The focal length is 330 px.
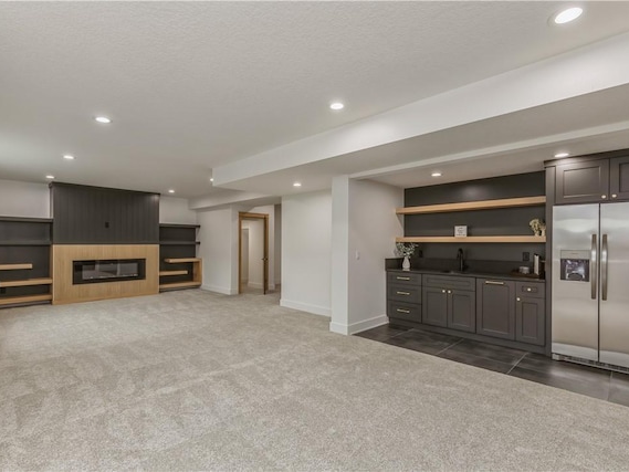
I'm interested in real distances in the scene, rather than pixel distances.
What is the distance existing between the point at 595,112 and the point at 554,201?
5.12 ft

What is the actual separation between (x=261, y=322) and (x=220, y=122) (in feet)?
10.9

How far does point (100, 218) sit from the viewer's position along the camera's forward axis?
780cm

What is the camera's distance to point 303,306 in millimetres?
6645

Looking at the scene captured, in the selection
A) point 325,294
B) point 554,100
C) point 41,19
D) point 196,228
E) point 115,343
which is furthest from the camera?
point 196,228

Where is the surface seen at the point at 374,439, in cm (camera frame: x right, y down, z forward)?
(40, 138, 229)

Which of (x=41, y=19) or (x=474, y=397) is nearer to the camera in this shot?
(x=41, y=19)

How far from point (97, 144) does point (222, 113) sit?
7.30 feet

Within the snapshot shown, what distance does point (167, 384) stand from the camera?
10.2 ft

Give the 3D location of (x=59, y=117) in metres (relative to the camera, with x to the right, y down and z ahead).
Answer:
(-2.68, -1.24, 3.44)

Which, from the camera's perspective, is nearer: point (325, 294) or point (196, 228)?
point (325, 294)

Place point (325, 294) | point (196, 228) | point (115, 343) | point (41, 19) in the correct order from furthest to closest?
point (196, 228)
point (325, 294)
point (115, 343)
point (41, 19)

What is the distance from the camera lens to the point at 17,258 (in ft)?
23.3

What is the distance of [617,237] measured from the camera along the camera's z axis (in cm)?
357

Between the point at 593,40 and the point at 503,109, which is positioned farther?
the point at 503,109

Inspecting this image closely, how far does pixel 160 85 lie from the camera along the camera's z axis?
9.04 ft

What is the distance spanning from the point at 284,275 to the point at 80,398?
14.8 ft

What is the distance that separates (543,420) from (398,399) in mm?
1052

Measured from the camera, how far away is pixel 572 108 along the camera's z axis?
8.48 ft

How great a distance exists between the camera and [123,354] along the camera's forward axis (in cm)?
393

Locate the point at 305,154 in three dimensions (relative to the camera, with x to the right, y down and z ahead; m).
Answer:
(-0.12, -1.04, 4.23)

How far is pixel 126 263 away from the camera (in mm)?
8193

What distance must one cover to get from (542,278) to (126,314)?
667 centimetres
